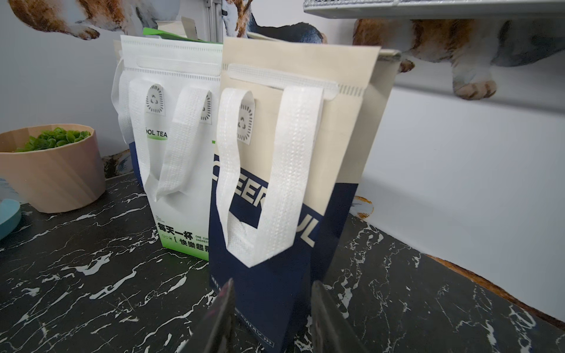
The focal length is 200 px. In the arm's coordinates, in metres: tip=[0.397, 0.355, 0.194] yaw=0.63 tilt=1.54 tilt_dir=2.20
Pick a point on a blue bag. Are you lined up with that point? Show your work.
Blue bag: pixel (337, 137)
Spot straight below the gripper: below the image
Error right in the image ~ 0.030 m
Error up in the image ~ 0.053 m
Image right, in the arm's axes = (cos(yaw), sin(yaw)) = (cos(0.63), sin(0.63)) = (0.808, 0.589)
Image up, in the arm's axes = (-sin(yaw), cos(yaw)) = (-0.589, 0.808)
Move = error right * image right + error up * image up = 0.030 * (0.808, 0.589) + 0.053 * (-0.589, 0.808) = (-0.007, 0.060) m
Target = tip + move = (0.397, 0.355) + (-0.007, 0.060) = (0.390, 0.415) m
Distance to move = sqrt((-0.007)**2 + 0.060**2) = 0.060 m
Lined up (within 0.02 m)? 0.060 >= 0.02, so no
